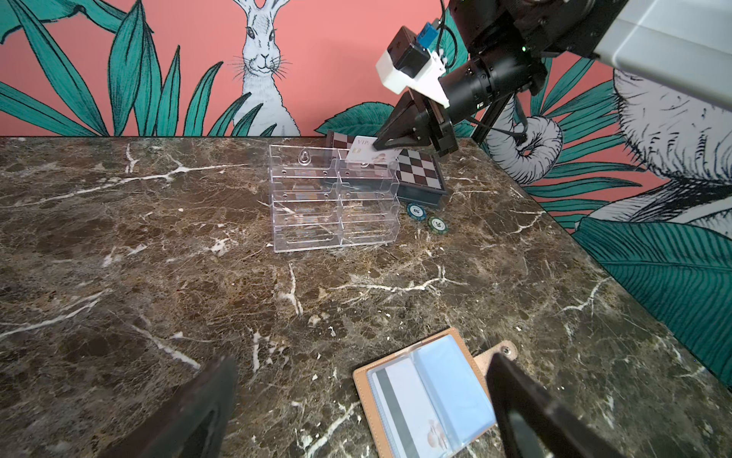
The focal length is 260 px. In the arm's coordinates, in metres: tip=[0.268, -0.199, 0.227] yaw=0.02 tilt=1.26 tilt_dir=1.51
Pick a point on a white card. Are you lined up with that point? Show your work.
White card: at (362, 153)
Spot straight below the gripper: (299, 448)
Gap right in the picture ~ 0.035 m
Gap up in the picture ~ 0.310 m
Picture right, in the arm's axes = (cos(yaw), sin(yaw)) = (cos(0.02), sin(0.02)) = (1.000, 0.020)
Picture up, in the arm's axes = (-sin(yaw), cos(yaw)) = (-0.020, 1.000)
Move = gap right * picture right + gap up * picture up = 0.035 * (1.000, 0.020) + 0.310 * (-0.020, 1.000) = (0.029, 0.311) m
New position = tip + move = (0.268, -0.199) + (0.029, 0.311) = (0.297, 0.112) m
Distance to move = sqrt(0.029**2 + 0.311**2) = 0.312 m
Lined up (within 0.02 m)? 0.312 >= 0.02, so no
